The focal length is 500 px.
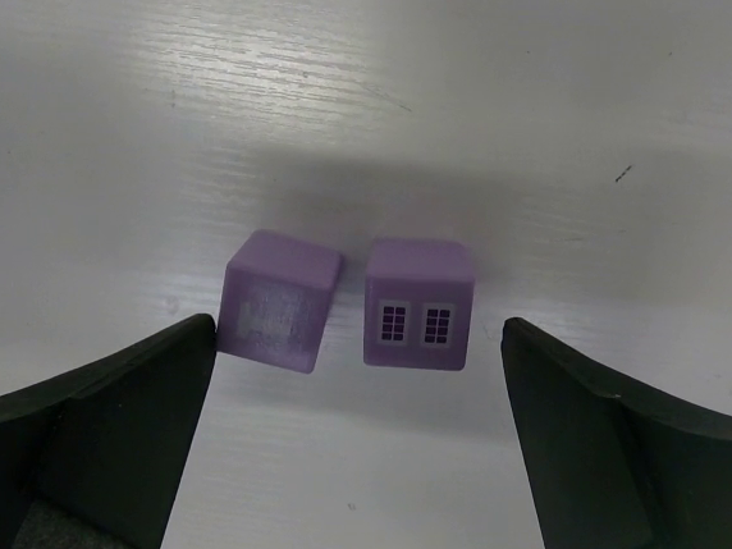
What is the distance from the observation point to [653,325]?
0.548 ft

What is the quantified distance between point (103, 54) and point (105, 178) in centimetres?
3.7

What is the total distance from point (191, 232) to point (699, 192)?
0.526 ft

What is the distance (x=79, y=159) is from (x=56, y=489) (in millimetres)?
114

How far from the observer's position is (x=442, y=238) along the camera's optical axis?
0.160 metres

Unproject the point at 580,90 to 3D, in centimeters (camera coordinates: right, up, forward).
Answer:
(6.2, 5.3, 14.1)

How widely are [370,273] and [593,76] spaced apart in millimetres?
85

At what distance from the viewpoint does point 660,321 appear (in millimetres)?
166

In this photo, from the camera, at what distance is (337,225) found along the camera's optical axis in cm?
16.1

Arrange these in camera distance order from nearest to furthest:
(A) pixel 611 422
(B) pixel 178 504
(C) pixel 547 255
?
(A) pixel 611 422, (C) pixel 547 255, (B) pixel 178 504

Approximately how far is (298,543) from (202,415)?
73 millimetres

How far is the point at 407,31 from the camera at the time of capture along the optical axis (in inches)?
5.45

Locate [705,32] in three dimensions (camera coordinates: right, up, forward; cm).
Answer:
(9.3, 6.7, 13.3)

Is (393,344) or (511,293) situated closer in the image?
(393,344)

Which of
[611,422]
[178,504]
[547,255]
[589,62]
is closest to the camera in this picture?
[611,422]

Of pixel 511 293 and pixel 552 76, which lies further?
pixel 511 293

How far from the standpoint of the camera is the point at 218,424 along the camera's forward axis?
19.4 cm

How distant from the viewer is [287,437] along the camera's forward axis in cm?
19.5

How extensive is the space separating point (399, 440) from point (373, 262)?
8.2cm

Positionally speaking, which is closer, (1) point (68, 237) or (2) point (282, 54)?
(2) point (282, 54)

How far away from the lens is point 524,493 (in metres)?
0.198

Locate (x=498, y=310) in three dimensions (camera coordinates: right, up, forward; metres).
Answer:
(0.045, -0.012, 0.169)

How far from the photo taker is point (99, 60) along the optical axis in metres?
0.147
